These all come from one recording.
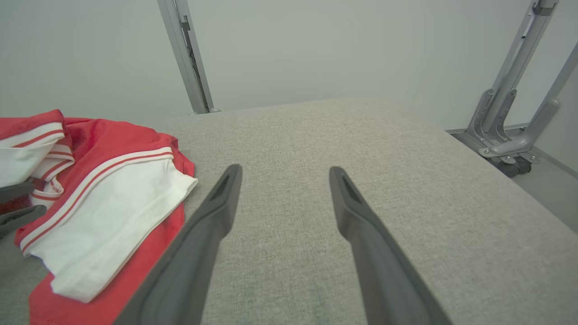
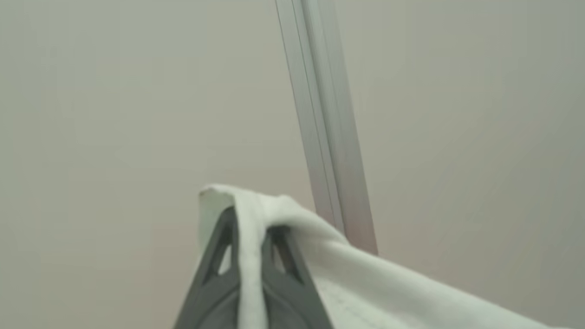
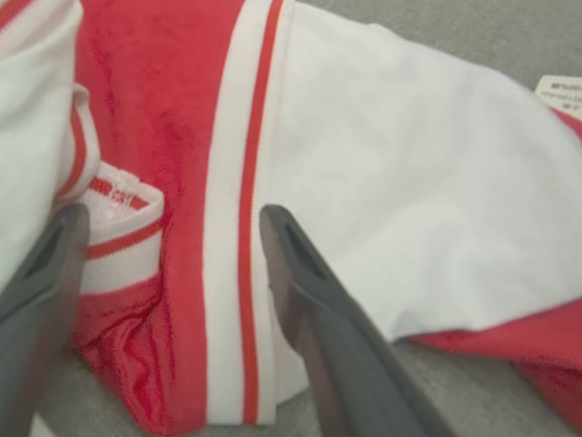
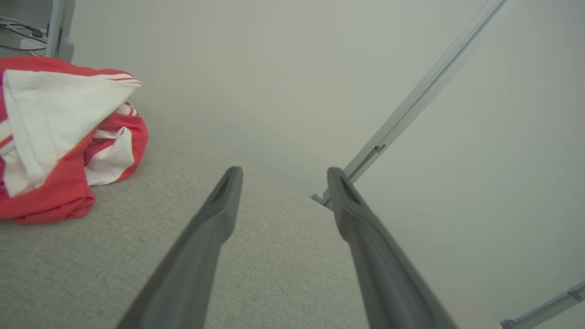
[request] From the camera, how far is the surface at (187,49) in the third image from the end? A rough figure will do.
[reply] About 0.40 meters.
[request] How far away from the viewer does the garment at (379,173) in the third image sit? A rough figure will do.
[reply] About 0.13 meters.
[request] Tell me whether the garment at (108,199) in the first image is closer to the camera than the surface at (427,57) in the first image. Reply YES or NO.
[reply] YES
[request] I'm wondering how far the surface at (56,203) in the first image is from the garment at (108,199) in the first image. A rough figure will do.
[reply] They're about 0.07 meters apart.
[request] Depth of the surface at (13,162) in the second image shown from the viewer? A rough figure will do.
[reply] Estimated at 0.34 meters.
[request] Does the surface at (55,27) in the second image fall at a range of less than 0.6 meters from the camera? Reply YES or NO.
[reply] YES
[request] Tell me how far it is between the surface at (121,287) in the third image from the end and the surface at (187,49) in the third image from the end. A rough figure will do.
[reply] Somewhere around 0.23 meters.
